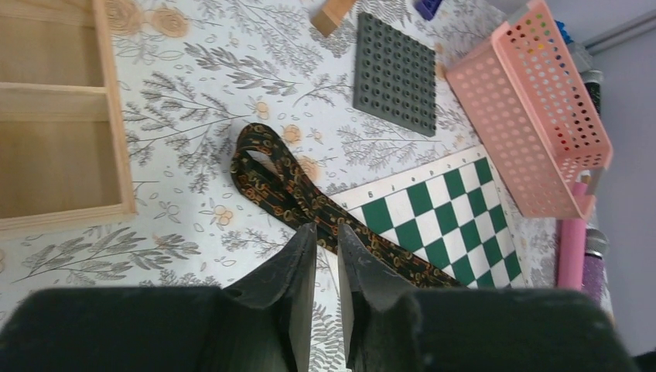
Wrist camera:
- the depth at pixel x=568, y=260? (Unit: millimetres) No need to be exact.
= 550
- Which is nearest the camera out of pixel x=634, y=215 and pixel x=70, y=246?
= pixel x=70, y=246
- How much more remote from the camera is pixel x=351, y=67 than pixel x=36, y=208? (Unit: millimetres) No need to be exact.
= 173
